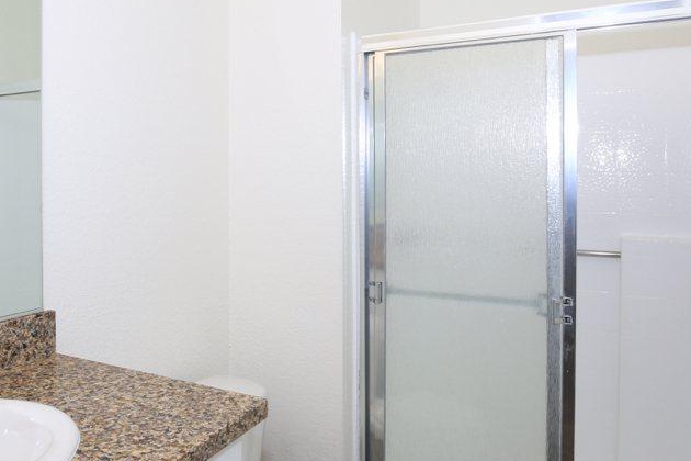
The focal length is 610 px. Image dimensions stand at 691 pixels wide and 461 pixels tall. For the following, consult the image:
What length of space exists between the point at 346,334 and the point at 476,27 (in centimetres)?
104

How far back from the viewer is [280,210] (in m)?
2.10

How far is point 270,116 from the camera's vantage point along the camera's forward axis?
6.86ft

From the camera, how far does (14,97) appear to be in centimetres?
129

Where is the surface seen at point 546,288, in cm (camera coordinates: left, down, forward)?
(-57, 16, 194)

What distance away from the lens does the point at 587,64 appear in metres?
2.64

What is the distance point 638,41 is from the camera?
259 centimetres

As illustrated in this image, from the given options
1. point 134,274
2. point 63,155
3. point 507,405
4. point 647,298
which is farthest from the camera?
point 647,298

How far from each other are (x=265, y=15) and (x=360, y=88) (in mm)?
418

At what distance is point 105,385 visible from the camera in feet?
3.82

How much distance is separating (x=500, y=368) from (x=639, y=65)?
54.2 inches

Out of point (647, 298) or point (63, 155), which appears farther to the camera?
point (647, 298)

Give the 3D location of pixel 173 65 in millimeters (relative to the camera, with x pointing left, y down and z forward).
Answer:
(541, -518, 1836)

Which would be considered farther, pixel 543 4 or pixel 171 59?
pixel 543 4

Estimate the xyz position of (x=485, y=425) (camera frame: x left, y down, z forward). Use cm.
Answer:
(-41, 60, 205)

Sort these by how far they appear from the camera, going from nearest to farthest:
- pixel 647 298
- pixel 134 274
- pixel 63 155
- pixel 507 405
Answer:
pixel 63 155
pixel 134 274
pixel 507 405
pixel 647 298

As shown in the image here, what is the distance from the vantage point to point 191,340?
197cm

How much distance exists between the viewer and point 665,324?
259cm

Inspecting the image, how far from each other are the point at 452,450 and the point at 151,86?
149 centimetres

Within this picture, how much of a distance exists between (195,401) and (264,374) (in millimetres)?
1056

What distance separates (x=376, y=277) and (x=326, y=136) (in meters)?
0.50

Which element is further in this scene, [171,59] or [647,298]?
[647,298]

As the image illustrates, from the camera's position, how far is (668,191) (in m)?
2.59
